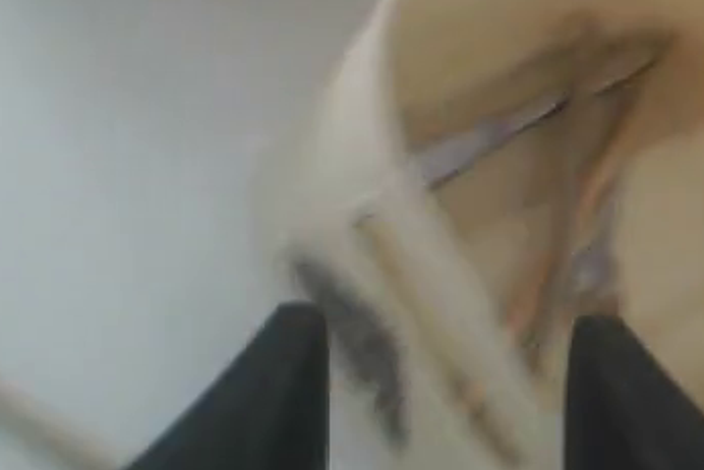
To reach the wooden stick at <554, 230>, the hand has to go right.
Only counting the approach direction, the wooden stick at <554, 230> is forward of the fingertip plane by 24.9 centimetres.
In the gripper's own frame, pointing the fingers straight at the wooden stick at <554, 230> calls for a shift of 3.5 centimetres to the right and 9.5 centimetres down.
